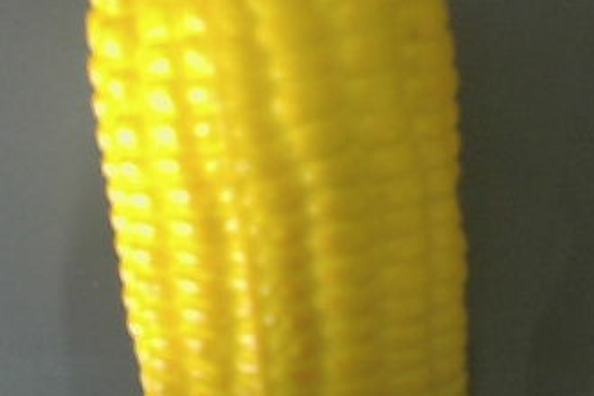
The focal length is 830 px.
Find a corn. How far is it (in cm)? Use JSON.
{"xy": [276, 80], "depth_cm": 10.4}
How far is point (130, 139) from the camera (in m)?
0.11
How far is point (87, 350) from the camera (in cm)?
15.5
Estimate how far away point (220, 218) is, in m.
0.11
